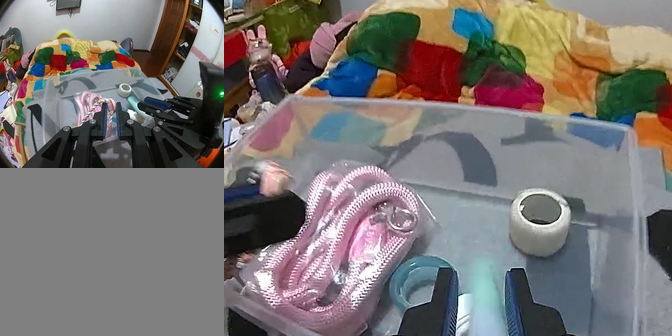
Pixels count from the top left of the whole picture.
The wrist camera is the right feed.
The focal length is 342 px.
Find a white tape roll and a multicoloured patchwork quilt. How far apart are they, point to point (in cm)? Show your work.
White tape roll: pixel (540, 227), depth: about 19.6 cm
Multicoloured patchwork quilt: pixel (539, 61), depth: about 69.5 cm
Difference in the image plane: about 33.0 cm
Depth difference = 69.5 - 19.6 = 49.9 cm
Distance = sqrt(difference in the image plane^2 + depth difference^2) = sqrt(33.0^2 + 49.9^2) = 59.8 cm
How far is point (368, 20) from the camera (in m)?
0.64
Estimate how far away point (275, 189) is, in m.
0.12
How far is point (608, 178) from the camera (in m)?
0.20
